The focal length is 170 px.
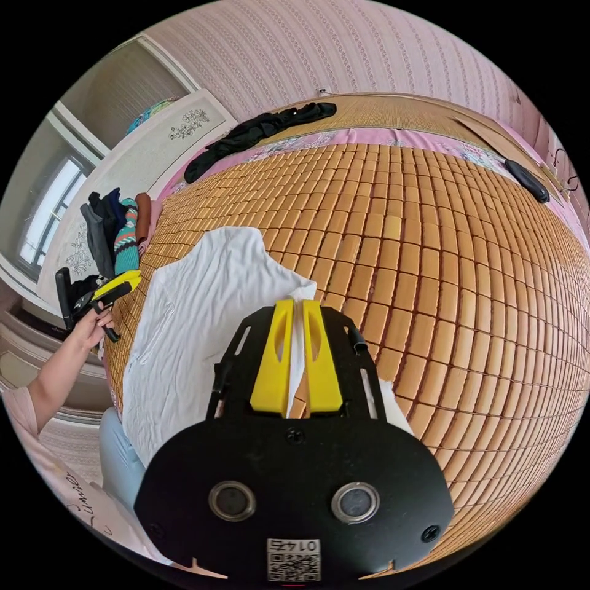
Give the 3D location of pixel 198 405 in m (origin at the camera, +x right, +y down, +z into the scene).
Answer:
(-0.132, 0.140, 0.188)

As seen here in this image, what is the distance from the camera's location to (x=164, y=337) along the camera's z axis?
0.859ft

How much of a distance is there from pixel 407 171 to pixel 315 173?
0.525 feet

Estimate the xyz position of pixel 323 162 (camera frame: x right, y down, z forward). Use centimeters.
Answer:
(5.4, -27.0, 26.8)

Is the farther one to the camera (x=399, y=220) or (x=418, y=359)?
(x=399, y=220)

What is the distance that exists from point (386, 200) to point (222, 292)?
0.266 meters

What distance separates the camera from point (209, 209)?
0.364 metres

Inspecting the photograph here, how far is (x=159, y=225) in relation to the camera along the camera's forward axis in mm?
534

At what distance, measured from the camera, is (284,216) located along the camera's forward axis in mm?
244

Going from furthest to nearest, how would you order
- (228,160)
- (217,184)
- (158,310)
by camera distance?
(228,160), (217,184), (158,310)

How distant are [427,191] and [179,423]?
1.642 ft

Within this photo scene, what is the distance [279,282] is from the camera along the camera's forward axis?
205 millimetres

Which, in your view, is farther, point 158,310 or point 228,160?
point 228,160

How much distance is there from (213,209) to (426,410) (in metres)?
0.511

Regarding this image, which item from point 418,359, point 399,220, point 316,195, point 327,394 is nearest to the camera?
point 327,394

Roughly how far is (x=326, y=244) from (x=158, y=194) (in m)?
1.238

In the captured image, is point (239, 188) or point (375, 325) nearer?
point (375, 325)

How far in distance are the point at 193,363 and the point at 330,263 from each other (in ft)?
0.754

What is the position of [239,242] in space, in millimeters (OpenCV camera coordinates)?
(-86, -92, 249)

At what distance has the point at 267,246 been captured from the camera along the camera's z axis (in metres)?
0.236

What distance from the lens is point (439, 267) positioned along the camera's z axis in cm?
14.0

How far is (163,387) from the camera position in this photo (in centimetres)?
22.2

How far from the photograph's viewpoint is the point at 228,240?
0.262 m
